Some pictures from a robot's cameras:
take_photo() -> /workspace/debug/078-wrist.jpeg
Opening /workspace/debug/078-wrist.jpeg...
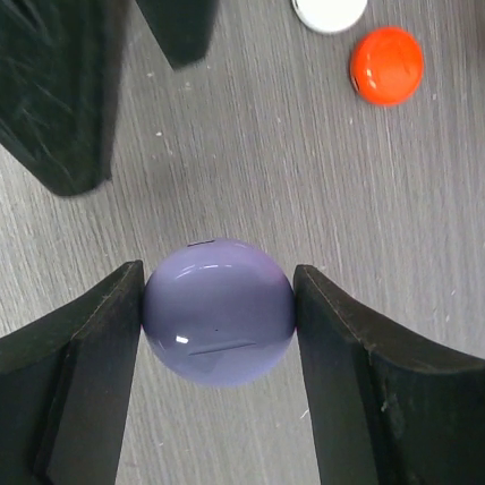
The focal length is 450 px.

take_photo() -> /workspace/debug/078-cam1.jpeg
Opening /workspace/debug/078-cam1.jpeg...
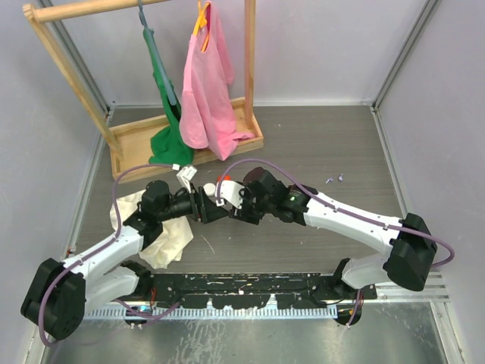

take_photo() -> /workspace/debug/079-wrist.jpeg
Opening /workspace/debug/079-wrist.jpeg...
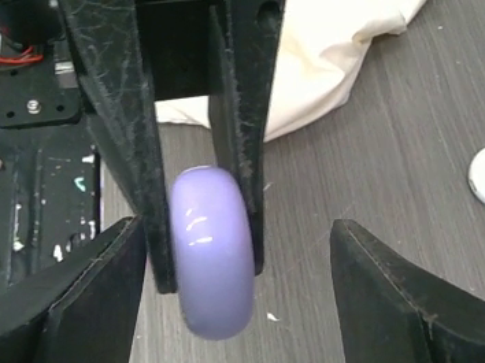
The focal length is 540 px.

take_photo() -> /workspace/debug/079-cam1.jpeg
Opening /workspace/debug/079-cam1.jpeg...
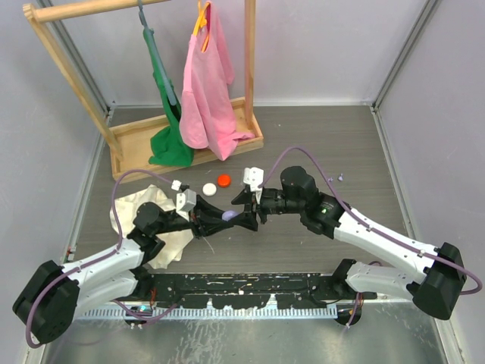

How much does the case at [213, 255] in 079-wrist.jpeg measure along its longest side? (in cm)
close to 4.8 centimeters
